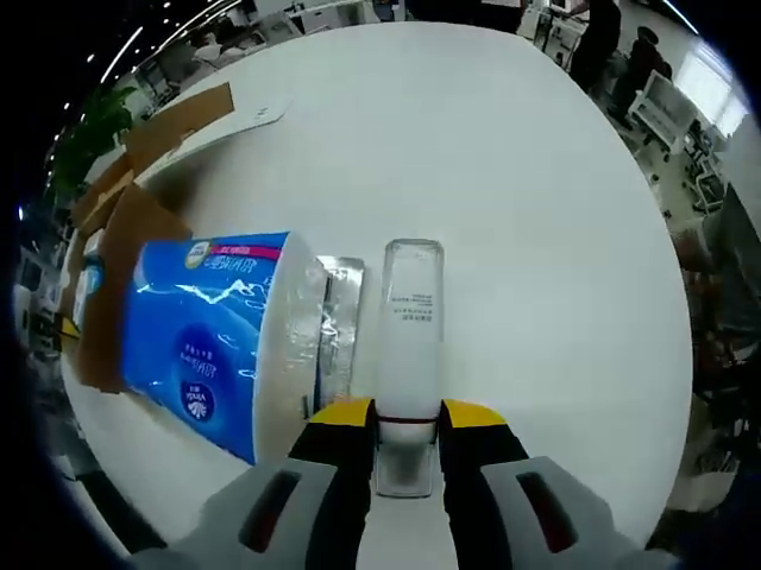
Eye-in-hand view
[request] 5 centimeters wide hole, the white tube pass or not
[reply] Yes.
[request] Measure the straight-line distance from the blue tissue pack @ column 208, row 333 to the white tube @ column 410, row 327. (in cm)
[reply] About 8.0 centimeters.
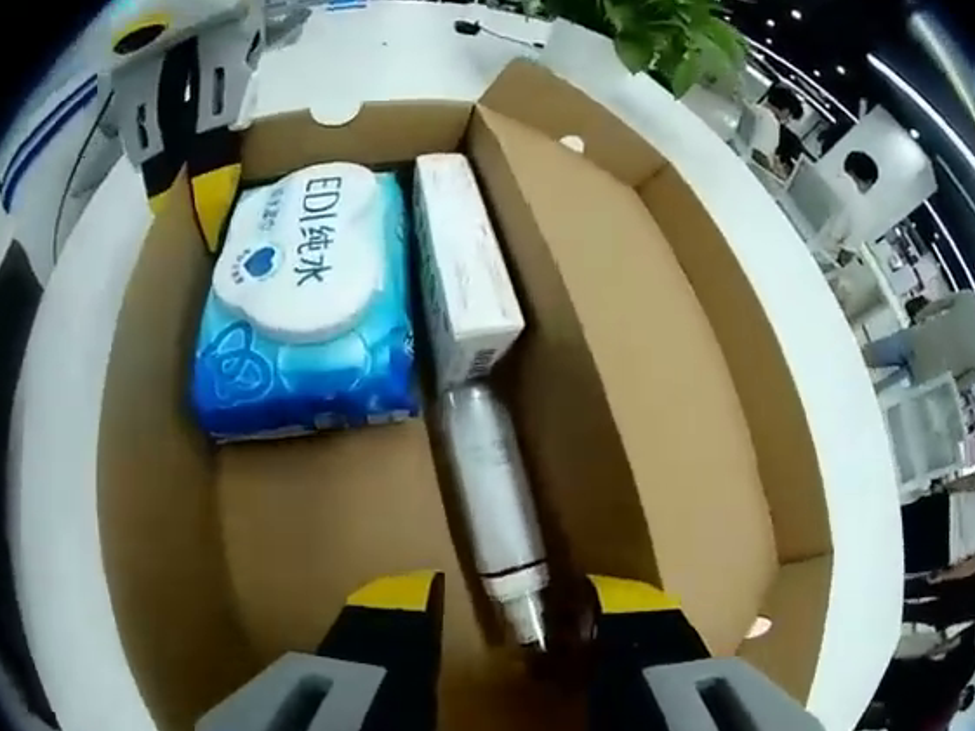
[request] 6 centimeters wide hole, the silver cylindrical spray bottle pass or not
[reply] Yes.
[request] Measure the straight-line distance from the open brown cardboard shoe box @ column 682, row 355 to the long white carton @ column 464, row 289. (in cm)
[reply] About 10.1 centimeters.
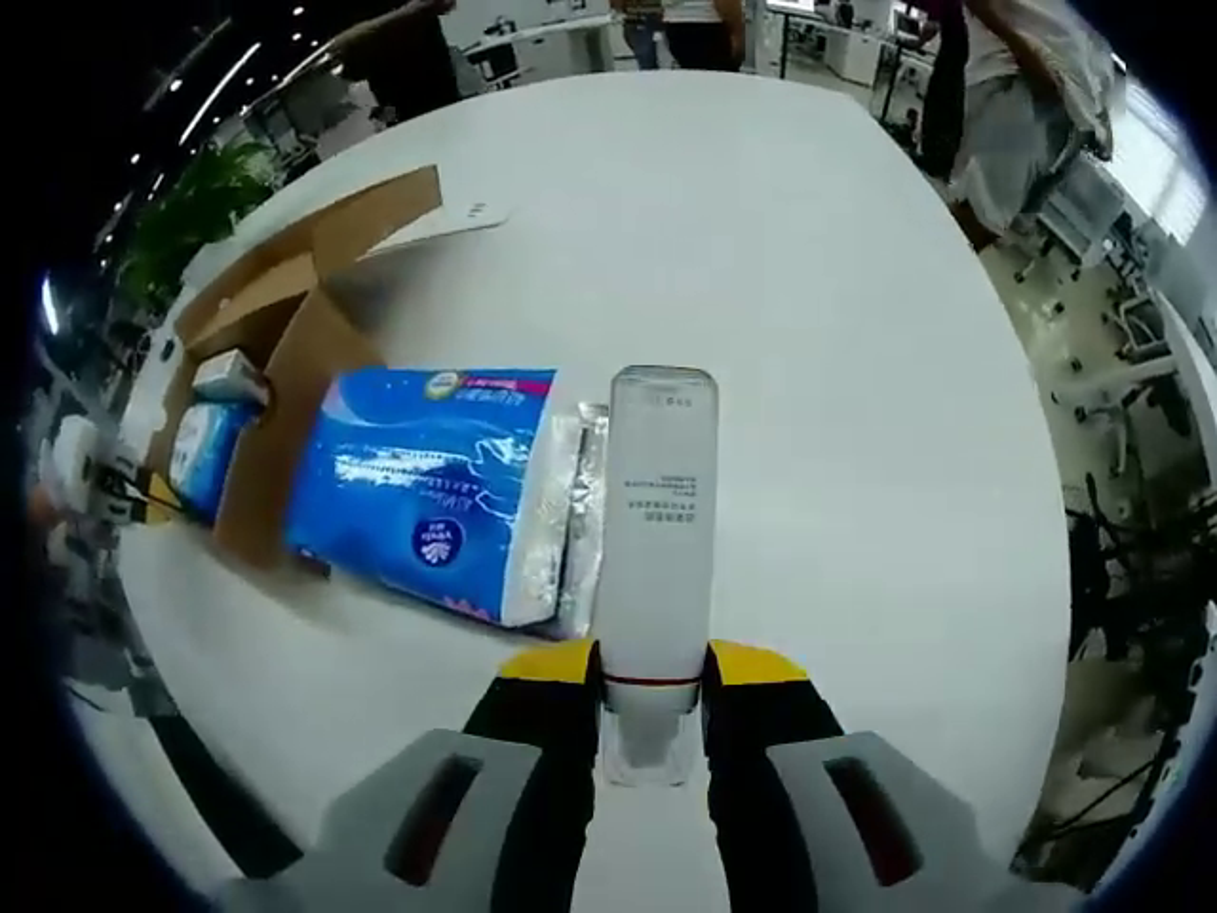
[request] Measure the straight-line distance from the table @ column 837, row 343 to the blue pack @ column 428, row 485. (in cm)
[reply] About 22.9 centimeters.
